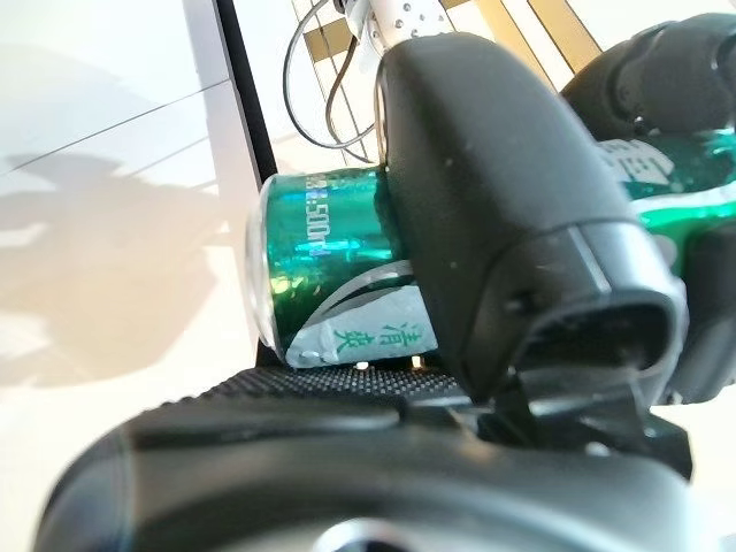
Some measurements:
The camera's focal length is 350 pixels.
1. Depth reading at the spot at pixel column 372, row 291? I need it in inches. Roughly is fine.
3
2. how far is it the spot at pixel column 291, row 130 to the spot at pixel column 315, row 337
I need it in inches. Roughly is fine.
12
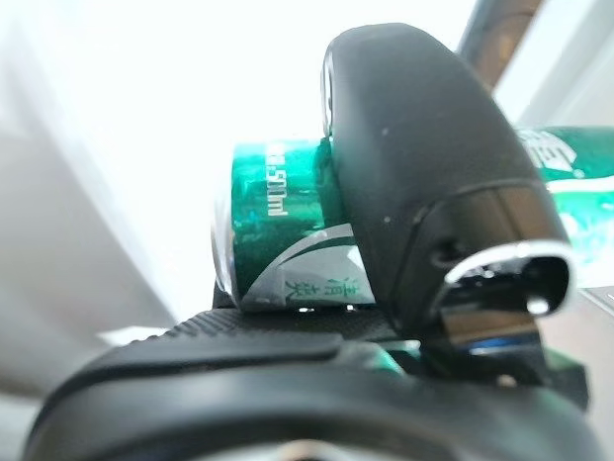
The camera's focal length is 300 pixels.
3. Depth reading at the can at column 279, row 231? I need it in inches. Roughly is fine.
3
